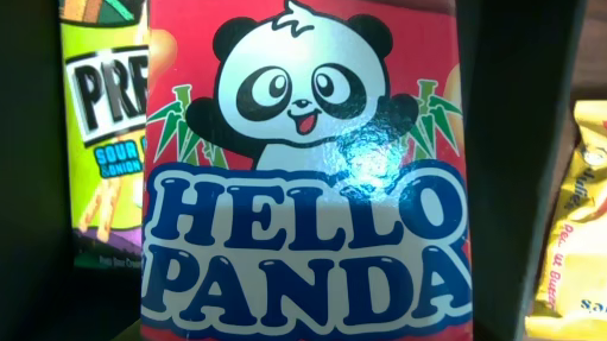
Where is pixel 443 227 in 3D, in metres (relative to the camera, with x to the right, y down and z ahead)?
(0.022, 0.009, 0.061)

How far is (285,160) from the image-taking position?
61mm

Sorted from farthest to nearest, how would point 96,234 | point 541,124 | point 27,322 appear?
point 96,234, point 27,322, point 541,124

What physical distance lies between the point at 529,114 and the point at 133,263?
17.9 cm

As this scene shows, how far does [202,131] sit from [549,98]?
114 mm

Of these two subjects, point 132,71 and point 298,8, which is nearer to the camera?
point 298,8

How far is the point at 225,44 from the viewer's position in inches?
2.55

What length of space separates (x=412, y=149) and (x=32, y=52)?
0.531ft

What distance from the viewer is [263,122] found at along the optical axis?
0.063 m

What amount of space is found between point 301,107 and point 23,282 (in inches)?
6.16

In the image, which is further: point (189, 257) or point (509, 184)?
point (509, 184)

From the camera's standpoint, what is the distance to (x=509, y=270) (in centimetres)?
14.0

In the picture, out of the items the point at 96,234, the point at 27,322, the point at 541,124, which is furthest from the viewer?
the point at 96,234

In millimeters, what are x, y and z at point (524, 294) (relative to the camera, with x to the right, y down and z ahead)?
(75, 42, 130)

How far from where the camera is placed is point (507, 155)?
0.486 feet

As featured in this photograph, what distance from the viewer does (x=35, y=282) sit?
161mm

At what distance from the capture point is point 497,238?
151mm

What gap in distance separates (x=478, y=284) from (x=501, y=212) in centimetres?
3.6

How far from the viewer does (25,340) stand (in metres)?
0.155

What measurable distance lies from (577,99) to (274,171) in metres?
0.193

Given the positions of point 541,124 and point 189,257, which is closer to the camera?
point 189,257

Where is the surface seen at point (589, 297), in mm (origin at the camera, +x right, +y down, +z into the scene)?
(135, 60, 180)

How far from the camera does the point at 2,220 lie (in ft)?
0.469
